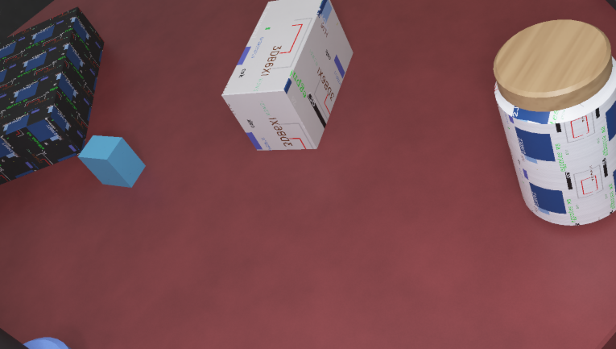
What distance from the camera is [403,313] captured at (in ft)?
1.545

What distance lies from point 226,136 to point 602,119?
0.360 metres

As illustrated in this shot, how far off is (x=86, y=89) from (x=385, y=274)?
1.485 feet

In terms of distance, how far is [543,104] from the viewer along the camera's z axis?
386mm

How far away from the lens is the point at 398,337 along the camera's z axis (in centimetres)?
46.1

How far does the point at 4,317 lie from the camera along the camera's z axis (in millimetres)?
620

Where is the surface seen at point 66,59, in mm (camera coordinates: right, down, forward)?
(-263, -125, 770)

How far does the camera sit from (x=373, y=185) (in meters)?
0.554

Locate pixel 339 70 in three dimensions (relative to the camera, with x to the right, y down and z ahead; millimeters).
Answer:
(28, -94, 644)

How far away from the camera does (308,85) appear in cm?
59.1

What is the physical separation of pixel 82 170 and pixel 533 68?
48.3 centimetres

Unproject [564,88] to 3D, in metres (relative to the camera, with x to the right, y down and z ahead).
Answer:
(0.136, -0.046, 0.378)

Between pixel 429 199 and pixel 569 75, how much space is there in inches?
6.55

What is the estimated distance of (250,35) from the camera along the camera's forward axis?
0.760 meters

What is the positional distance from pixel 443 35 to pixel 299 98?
0.156 m

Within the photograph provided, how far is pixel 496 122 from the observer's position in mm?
547

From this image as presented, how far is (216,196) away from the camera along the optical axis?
24.25 inches
